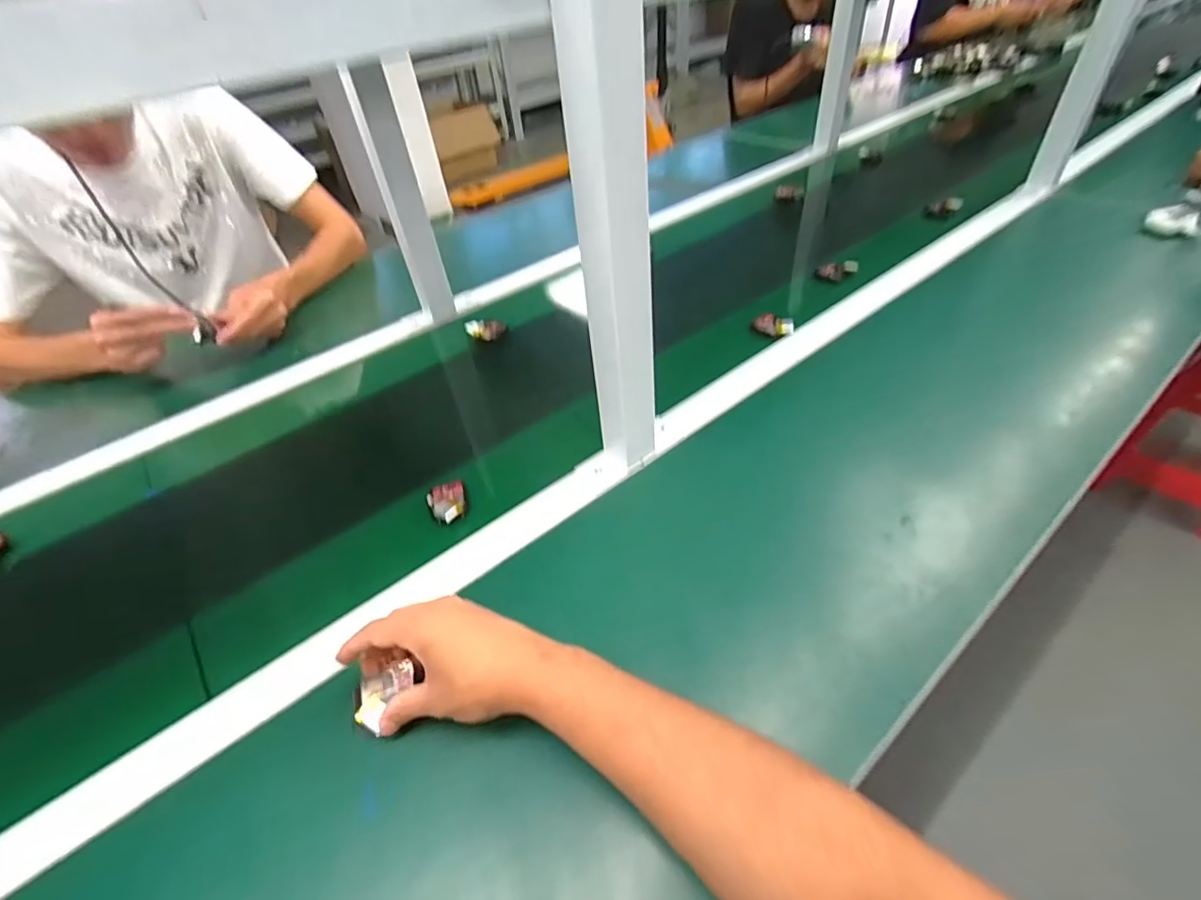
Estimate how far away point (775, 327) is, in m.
0.711
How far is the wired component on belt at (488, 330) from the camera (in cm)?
77.2
